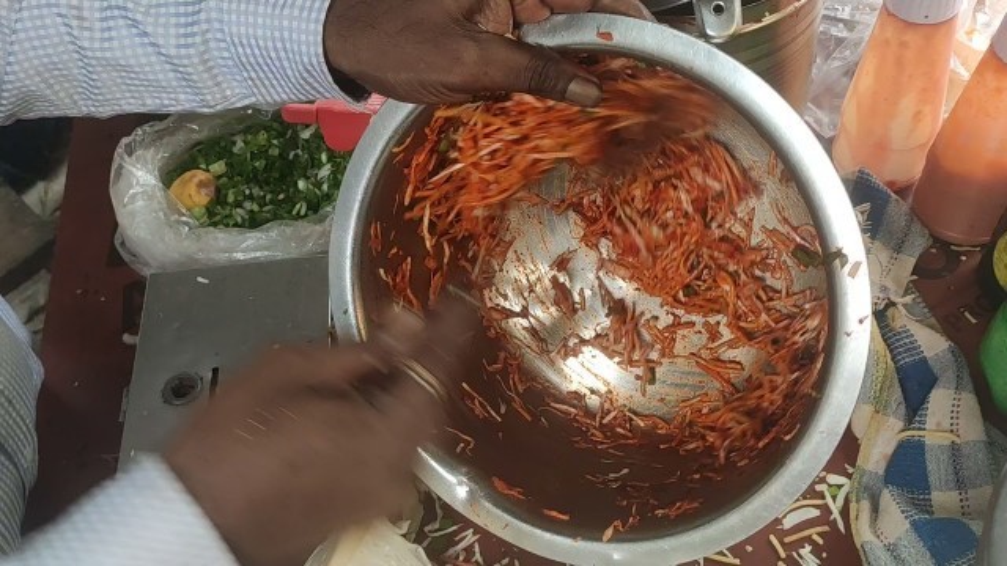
Q1. Planning a pinch grasp: is the clear plastic bag seen at (172, 224) narrower than the 0.3 metres finger gap?
A1. yes

Q2. Give me the width of the bowl interior seen at (581, 371), please. Give it in m.
A2. I'd estimate 0.283 metres.

Q3. Which is closer to where the photo was taken from, the metal machine base seen at (214, 337) or the bowl interior seen at (581, 371)?
A3. Going with the bowl interior.

Q4. The metal machine base seen at (214, 337) is how far from the bowl interior seen at (581, 371)? Give it in m.
A4. 0.283 metres

